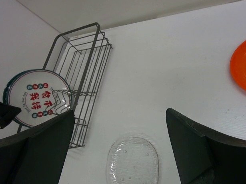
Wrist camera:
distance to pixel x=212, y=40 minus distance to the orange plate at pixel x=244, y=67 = 7 cm
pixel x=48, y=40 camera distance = 78 cm
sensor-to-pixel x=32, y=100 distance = 52 cm
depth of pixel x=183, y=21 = 46 cm
